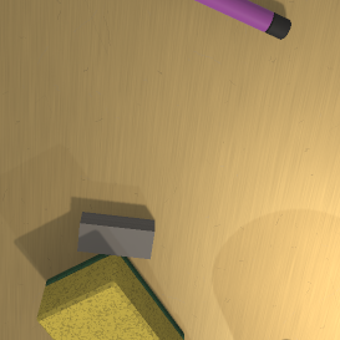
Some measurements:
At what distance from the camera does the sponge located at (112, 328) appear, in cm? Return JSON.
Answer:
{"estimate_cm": 37.5}
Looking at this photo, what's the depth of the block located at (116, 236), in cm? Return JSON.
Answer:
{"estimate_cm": 37.2}
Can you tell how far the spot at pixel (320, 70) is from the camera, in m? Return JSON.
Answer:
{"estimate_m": 0.334}
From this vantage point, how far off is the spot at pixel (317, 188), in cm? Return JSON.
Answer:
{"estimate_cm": 37.1}
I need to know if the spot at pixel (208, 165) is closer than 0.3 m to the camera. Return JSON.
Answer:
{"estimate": false}
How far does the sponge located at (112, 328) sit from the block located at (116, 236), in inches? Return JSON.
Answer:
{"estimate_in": 2.1}
